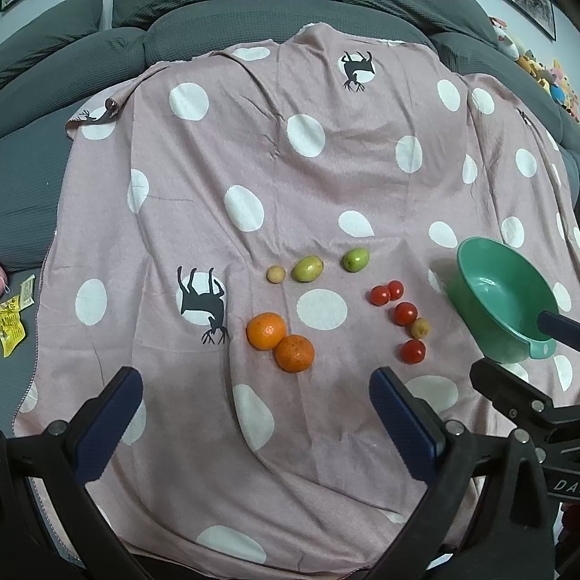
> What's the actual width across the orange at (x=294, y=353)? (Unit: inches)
1.7 inches wide.
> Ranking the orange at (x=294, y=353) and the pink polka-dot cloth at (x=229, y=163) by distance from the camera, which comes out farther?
Looks like the pink polka-dot cloth.
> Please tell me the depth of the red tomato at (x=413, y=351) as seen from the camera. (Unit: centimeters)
27.5 centimeters or so.
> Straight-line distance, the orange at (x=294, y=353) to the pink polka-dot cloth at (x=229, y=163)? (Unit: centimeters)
It comes to 28.7 centimeters.
